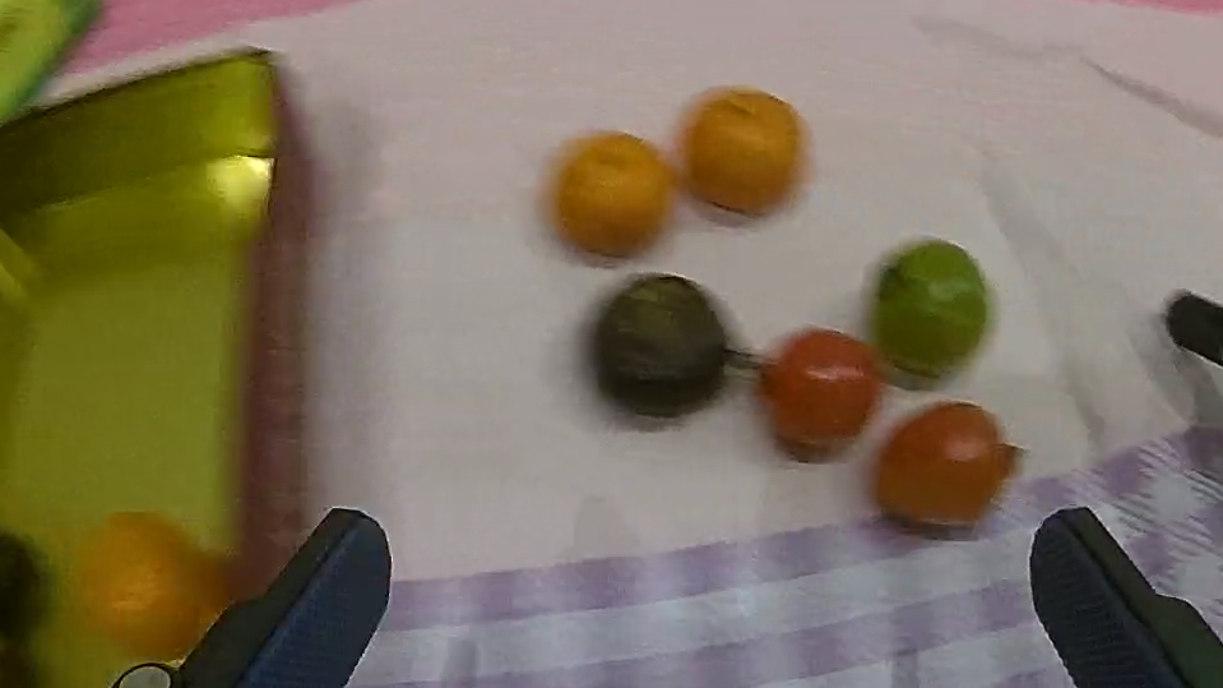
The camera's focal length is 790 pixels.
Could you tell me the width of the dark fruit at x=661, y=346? Somewhere near 38 millimetres.
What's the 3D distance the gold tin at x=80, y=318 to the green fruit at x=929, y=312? Roughly 278 millimetres in a straight line.
